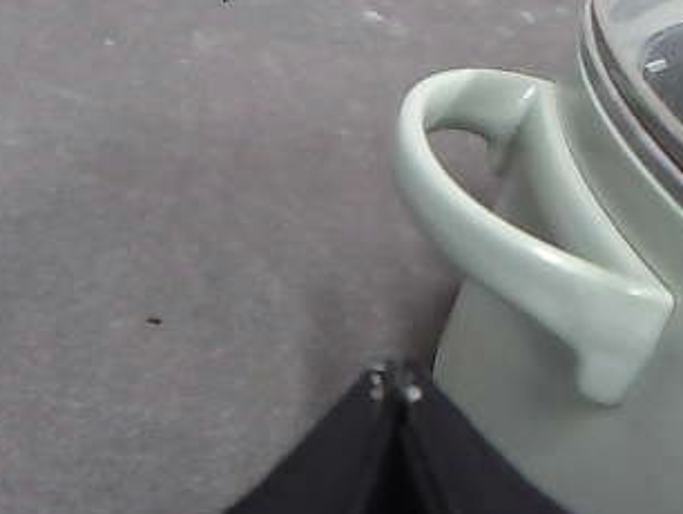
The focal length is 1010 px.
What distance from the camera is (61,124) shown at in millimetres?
381

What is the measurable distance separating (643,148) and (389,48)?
34.1 centimetres

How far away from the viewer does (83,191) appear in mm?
353

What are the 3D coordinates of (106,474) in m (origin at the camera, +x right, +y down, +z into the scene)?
(-0.059, 0.055, 0.266)

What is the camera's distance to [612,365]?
165 mm

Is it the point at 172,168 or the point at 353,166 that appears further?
the point at 353,166

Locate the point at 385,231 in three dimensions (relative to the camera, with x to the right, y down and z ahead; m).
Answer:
(0.016, -0.009, 0.372)

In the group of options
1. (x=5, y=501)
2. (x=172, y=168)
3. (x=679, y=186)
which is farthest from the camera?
(x=172, y=168)

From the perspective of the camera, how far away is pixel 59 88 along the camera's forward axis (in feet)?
1.31

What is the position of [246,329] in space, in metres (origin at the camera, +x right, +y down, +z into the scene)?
(-0.029, 0.022, 0.316)

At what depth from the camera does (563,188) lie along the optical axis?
18.1 centimetres

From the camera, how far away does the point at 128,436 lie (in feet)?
0.91

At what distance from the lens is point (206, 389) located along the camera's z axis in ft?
0.96

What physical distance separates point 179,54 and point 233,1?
0.230 feet

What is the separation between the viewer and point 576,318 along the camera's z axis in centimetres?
16.2

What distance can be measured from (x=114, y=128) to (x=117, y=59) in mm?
54

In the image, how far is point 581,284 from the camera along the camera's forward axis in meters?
0.16

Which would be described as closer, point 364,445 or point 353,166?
point 364,445

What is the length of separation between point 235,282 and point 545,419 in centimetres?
16.0

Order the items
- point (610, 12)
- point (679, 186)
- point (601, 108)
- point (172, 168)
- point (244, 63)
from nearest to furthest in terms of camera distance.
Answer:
point (679, 186), point (601, 108), point (610, 12), point (172, 168), point (244, 63)

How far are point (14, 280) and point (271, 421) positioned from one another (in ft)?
0.30
